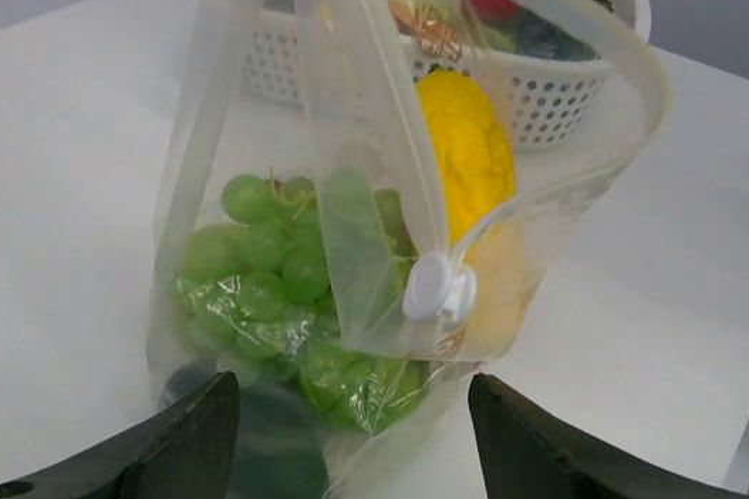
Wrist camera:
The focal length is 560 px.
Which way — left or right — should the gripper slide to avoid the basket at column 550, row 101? Left.
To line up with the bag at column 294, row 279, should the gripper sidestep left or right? Left.
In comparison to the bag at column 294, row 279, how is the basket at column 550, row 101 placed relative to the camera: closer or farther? Farther.
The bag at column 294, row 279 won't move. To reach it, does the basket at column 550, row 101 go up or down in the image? Down.
